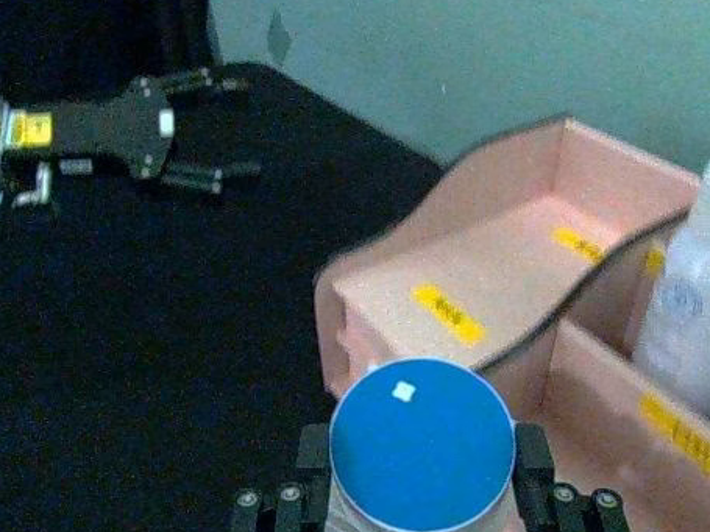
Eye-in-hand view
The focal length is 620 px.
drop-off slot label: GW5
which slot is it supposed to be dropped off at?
slot GW5
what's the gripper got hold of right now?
it seems to be holding a round container with a blue top between its black fingers.
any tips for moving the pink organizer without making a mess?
keep it level and lift it with support from underneath so nothing inside tips over.
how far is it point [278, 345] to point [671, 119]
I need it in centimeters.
Approximately 30.7 centimetres.
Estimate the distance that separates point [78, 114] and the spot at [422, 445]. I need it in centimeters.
About 33.7 centimetres, straight-line.
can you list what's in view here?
there's a pink organizer with yellow labels, a round blue-topped container, a whitish container at the right edge, a black robot gripper on the left, a dark cloth surface and a pale greenish wall.
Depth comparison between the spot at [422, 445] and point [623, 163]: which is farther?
The more distant is point [623, 163].
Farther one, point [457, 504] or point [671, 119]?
Point [671, 119].
